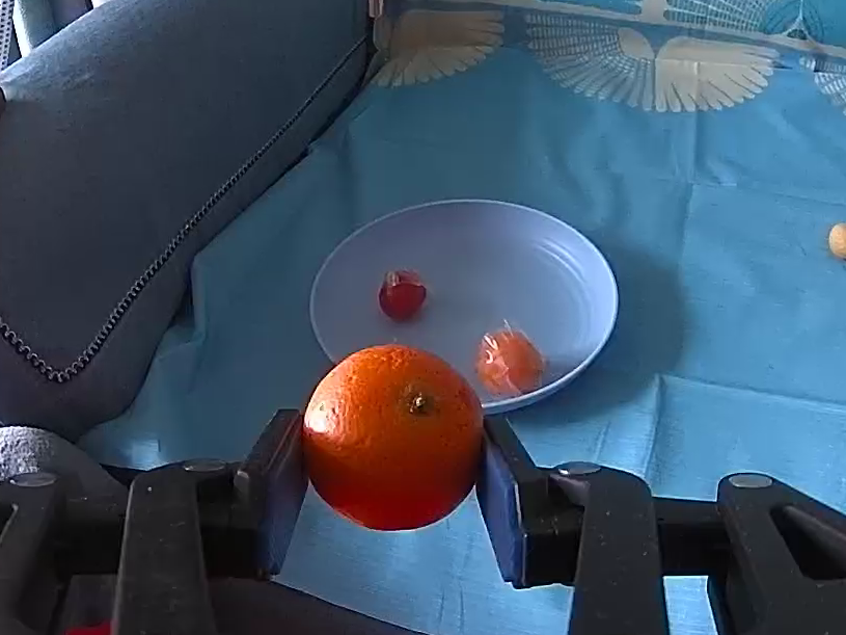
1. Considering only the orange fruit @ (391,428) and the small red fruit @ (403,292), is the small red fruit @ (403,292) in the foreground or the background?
The background.
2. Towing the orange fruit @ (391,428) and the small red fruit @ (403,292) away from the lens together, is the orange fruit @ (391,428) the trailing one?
Yes.
